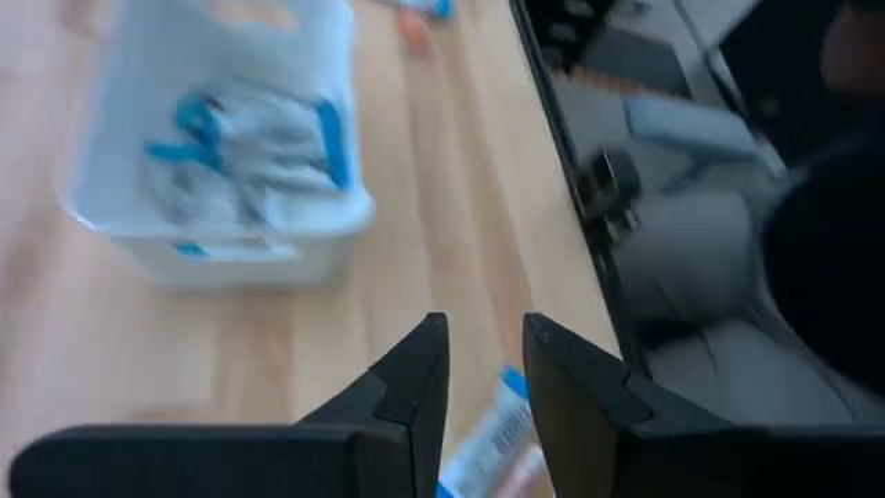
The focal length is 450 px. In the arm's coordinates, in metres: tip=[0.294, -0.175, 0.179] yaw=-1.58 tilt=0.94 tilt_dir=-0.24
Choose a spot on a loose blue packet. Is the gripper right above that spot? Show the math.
Loose blue packet: at (487, 441)
Going straight down, the gripper lands at: (369, 445)
Error right in the picture: about 0.068 m
Error up in the picture: about 0.004 m
Picture right, in the arm's axes = (cos(yaw), sin(yaw)) = (cos(-1.58), sin(-1.58)) = (-0.009, -1.000)
Picture up, in the arm's axes = (-sin(yaw), cos(yaw)) = (1.000, -0.009)
Move = error right * picture right + error up * picture up = 0.068 * (-0.009, -1.000) + 0.004 * (1.000, -0.009) = (0.003, -0.068) m
Target = tip + move = (0.294, -0.175) + (0.003, -0.068) = (0.297, -0.243) m
Distance to move = sqrt(0.003^2 + (-0.068)^2) = 0.068 m
Lined up (within 0.02 m)? 0.068 >= 0.02, so no
